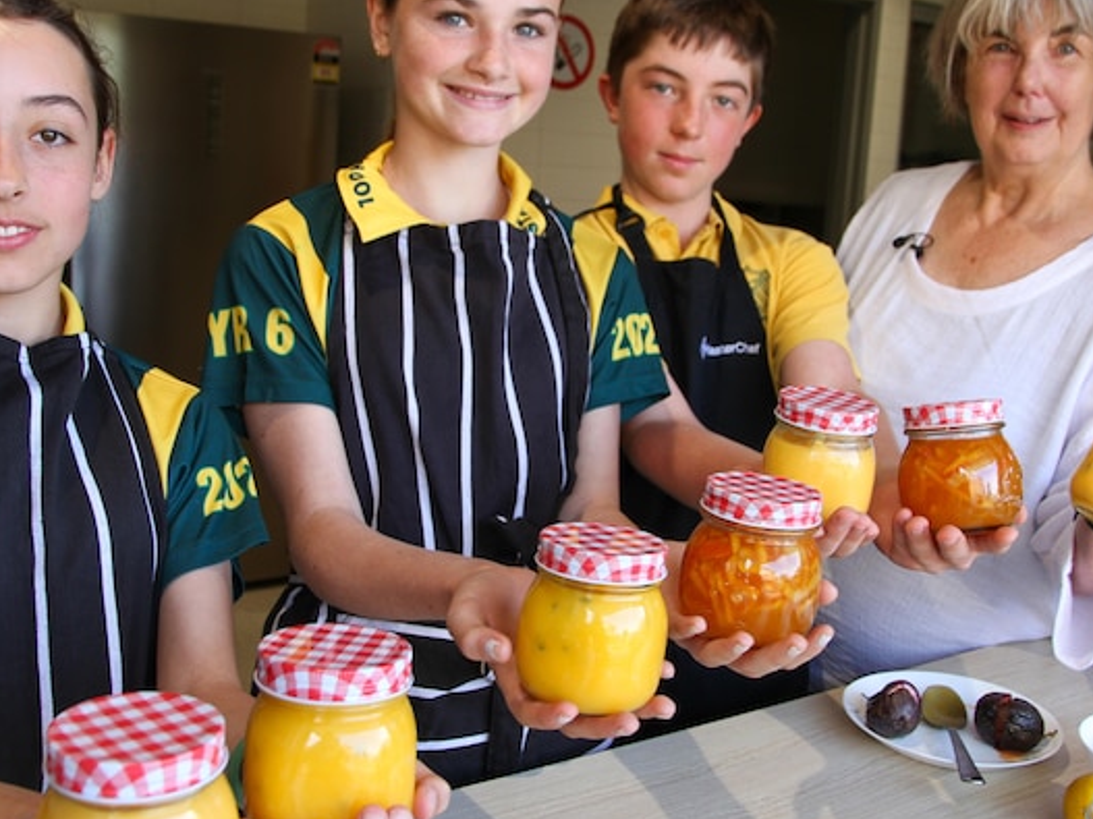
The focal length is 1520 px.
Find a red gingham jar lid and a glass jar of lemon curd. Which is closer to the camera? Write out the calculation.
Red gingham jar lid: at (135, 749), depth ≈ 60.7 cm
Glass jar of lemon curd: at (328, 728), depth ≈ 67.8 cm
Depths: 60.7 < 67.8
Answer: red gingham jar lid
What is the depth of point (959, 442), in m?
0.94
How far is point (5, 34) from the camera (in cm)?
84.8
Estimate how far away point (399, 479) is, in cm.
97.3
